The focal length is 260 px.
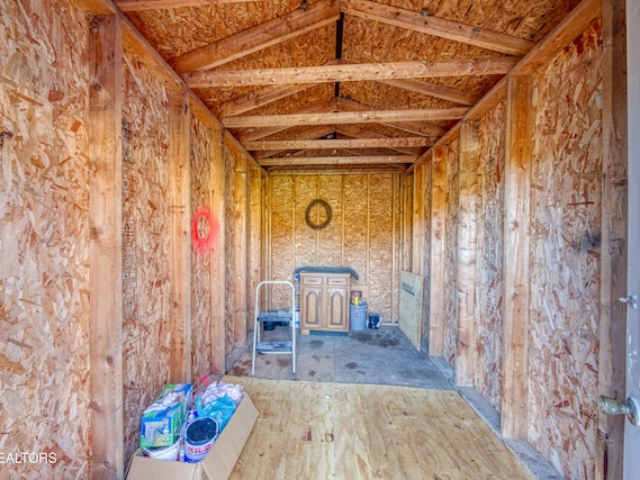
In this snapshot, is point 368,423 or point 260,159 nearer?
point 368,423

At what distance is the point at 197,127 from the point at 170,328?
185 centimetres

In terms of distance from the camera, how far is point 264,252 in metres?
4.94

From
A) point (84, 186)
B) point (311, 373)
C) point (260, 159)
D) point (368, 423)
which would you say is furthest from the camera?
point (260, 159)

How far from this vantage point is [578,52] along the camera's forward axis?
5.07 feet

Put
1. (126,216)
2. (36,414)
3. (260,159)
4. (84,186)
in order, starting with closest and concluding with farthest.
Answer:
(36,414)
(84,186)
(126,216)
(260,159)

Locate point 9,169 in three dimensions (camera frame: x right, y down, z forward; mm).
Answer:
(-1208, -275, 1002)

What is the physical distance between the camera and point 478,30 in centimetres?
173

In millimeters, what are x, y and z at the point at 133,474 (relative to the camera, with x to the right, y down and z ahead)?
(-1040, 1307, 1448)

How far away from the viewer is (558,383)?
168 cm

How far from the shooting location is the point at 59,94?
1.22 meters

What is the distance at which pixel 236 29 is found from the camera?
6.00ft

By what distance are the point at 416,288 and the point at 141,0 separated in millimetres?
4005

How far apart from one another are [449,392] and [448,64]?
290 centimetres

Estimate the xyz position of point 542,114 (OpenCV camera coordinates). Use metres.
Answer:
(1.52, -0.86, 1.85)

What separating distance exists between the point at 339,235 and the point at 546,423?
143 inches

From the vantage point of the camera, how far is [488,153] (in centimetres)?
249

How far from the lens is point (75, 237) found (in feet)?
4.25

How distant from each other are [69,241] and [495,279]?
295cm

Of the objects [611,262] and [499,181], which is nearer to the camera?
[611,262]

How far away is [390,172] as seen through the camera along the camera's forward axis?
16.0 feet

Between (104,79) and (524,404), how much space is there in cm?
339

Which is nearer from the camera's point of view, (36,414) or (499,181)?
(36,414)
